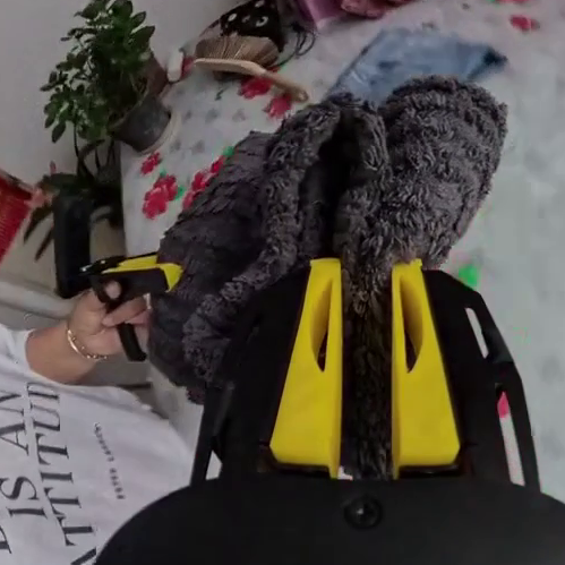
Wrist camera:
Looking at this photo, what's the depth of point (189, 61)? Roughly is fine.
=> 106 cm.
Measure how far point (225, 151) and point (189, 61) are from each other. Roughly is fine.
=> 64 cm.
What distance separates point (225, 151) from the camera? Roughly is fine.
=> 77 cm.
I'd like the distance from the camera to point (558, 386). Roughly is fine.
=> 32 cm.
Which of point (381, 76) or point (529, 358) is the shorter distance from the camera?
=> Point (529, 358).
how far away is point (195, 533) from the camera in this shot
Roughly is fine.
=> 5 cm.
